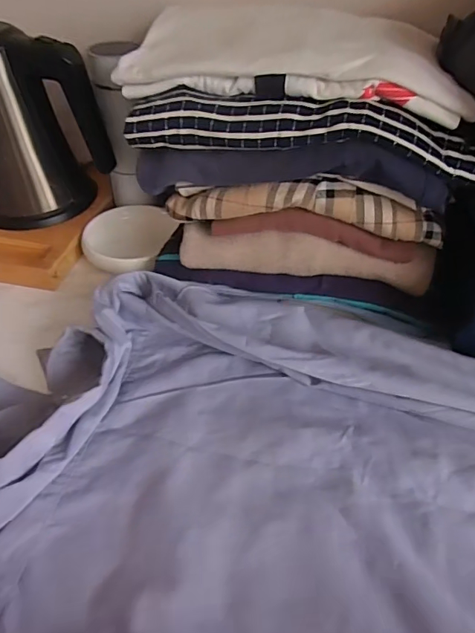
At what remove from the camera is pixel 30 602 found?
30.6 cm

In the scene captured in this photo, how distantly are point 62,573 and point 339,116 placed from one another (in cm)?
38.7

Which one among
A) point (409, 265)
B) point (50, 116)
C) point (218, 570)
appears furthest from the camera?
point (50, 116)

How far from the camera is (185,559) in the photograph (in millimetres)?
325

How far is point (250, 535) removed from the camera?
33.8 centimetres

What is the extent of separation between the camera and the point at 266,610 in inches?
11.88

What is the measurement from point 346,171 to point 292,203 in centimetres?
5.2

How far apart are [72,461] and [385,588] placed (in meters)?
0.247

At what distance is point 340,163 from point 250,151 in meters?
0.075

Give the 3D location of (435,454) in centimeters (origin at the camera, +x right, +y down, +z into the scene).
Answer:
(15.9, 11.1, 37.6)

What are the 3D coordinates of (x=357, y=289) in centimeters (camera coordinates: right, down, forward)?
(12.1, -2.7, 47.0)

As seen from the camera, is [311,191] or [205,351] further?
[205,351]

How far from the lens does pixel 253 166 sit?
1.302ft

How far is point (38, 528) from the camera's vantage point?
33.9 cm

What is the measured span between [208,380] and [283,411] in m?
0.075

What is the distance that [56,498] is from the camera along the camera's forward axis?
0.354 m

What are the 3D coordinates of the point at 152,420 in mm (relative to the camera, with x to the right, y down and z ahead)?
(-74, 90, 404)

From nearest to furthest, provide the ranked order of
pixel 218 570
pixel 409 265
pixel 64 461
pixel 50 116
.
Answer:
pixel 218 570 < pixel 64 461 < pixel 409 265 < pixel 50 116

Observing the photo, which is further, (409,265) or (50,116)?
(50,116)

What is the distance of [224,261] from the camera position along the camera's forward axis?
1.515 ft

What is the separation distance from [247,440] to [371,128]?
0.265 metres

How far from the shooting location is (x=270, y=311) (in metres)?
0.452

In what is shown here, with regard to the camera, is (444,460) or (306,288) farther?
(306,288)
